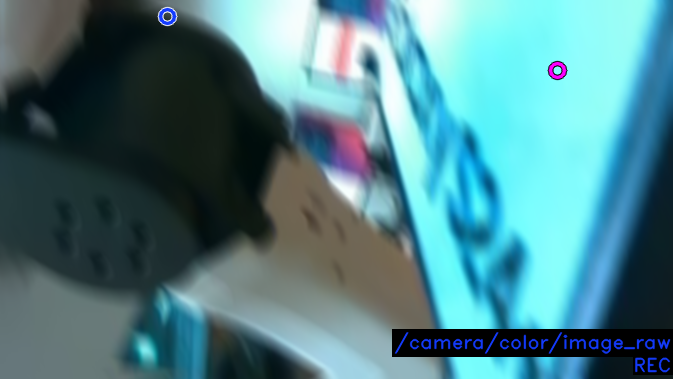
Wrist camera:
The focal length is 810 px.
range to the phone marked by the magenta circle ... 4.6 cm
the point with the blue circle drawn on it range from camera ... 31.3 cm
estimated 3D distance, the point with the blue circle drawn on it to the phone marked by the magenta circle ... 28.2 cm
